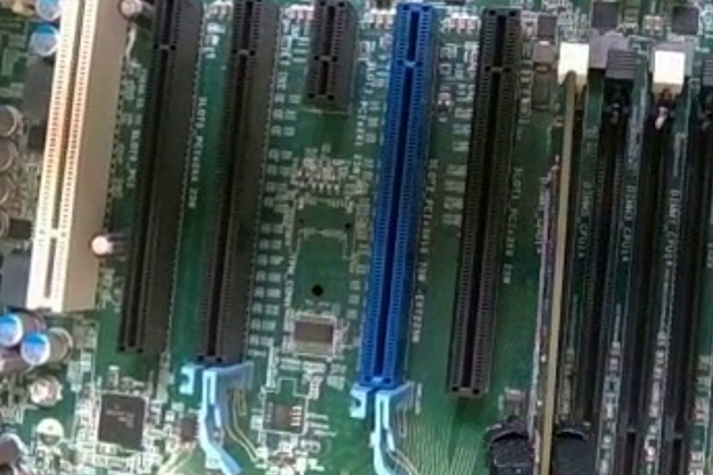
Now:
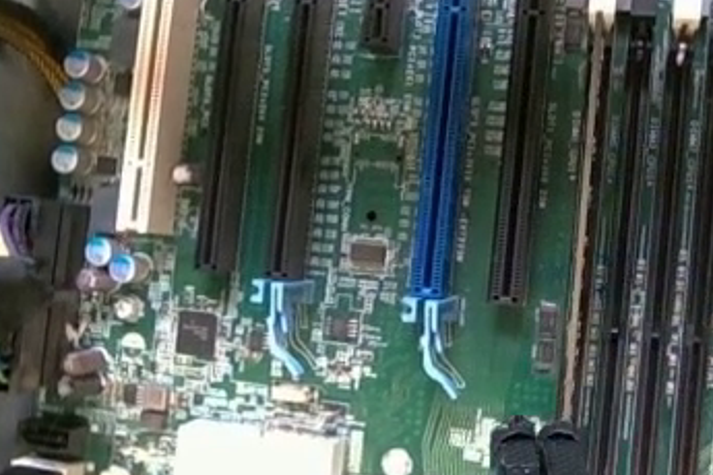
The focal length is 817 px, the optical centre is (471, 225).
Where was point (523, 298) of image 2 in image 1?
[486, 385]
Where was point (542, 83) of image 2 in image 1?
[507, 146]
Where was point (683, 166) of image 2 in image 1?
[662, 239]
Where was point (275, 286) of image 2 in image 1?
[208, 374]
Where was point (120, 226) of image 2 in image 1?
[32, 303]
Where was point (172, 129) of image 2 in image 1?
[92, 192]
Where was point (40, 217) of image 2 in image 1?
out of view
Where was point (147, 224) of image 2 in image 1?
[63, 301]
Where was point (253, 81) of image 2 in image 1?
[185, 137]
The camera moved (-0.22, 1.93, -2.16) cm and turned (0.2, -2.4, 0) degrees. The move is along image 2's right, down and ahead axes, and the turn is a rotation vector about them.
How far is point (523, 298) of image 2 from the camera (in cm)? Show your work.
Match in image 1: (486, 385)
Lens distortion: small
Without the rotation = (486, 385) rotated by (-0.2, 2.4, 0) degrees = (520, 388)
Shift in y = 388 - 298 = 90 px
Pixels from centre = 388 - 225 = 163 px
Depth = (focal length × move down - pixels from centre × move ahead) / shift = (817 × 1.93 - 163 × (-2.16)) / 90 = (1576.81 - (-352.08)) / 90 = 1928.89 / 90 = 21.4 cm
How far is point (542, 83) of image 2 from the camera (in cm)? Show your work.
Match in image 1: (507, 146)
Lens distortion: small
Without the rotation = (507, 146) rotated by (-0.2, 2.4, 0) degrees = (541, 149)
Shift in y = 149 - 83 = 66 px
Pixels from centre = 149 - 225 = -76 px
Depth = (focal length × move down - pixels from centre × move ahead) / shift = (817 × 1.93 - (-76) × (-2.16)) / 66 = (1576.81 - 164.16) / 66 = 1412.65 / 66 = 21.4 cm
